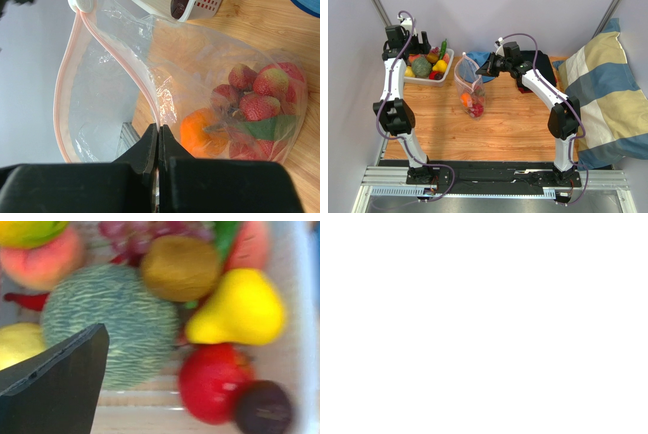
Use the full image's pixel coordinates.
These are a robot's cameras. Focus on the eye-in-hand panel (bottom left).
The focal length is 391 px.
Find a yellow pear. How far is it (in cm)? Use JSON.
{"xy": [239, 308], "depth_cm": 31.9}
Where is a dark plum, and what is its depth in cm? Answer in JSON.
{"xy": [263, 411], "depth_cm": 30.6}
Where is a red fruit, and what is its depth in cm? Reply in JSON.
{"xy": [212, 380], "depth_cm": 34.5}
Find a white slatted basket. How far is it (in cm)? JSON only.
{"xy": [307, 294], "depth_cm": 34.8}
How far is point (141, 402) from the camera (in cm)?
41.5
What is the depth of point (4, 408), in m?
0.078
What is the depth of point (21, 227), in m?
0.332
